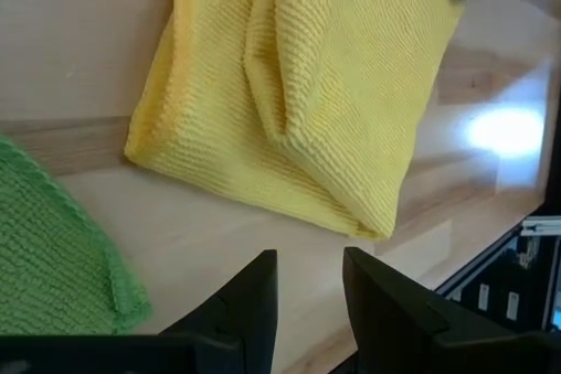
To be in line with the lime green towel at pixel <23, 271>, the fingertips should slide 2.8 inches left.
Only counting the approach direction, the yellow towel at pixel <281, 106> is forward of the fingertip plane by 0.8 inches.
With respect to the gripper tips, the lateral displacement of the yellow towel at pixel <281, 106> is 0.3 inches left.
